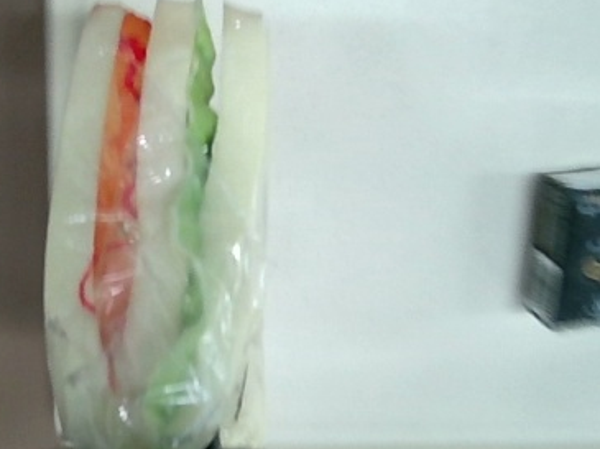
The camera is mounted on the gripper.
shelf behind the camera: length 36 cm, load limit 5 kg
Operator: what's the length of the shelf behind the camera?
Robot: the shelf behind the camera is 36 cm long.
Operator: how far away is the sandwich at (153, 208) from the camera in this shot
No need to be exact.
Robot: approx. 13 centimeters
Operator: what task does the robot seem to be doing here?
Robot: it may be picking up or sorting packaged items on a white surface, though no grasp is visible.
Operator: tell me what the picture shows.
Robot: a slightly blurry view of a white surface with a wrapped sandwich with orange and green fillings on the left and a small dark box at the right edge.
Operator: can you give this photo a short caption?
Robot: a plastic-wrapped sandwich and a small dark box on a white surface.
